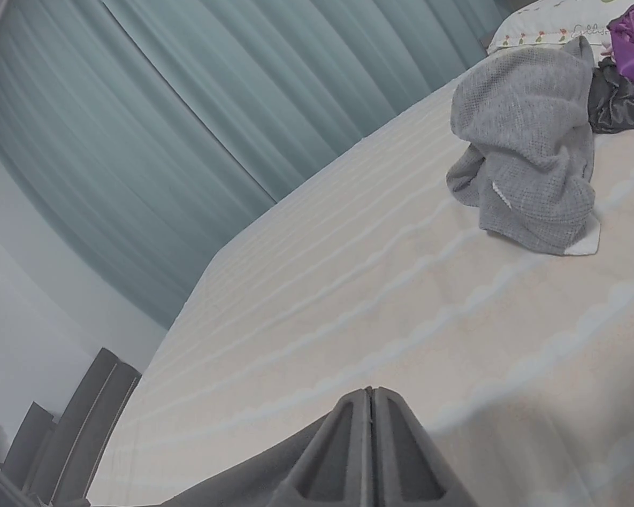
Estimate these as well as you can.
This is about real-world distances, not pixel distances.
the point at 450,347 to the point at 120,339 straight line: 250.6 cm
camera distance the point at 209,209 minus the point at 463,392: 147.0 cm
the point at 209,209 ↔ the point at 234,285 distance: 104.5 cm
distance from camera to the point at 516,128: 17.6 cm
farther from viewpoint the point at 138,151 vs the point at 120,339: the point at 120,339
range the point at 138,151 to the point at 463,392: 188.2 cm
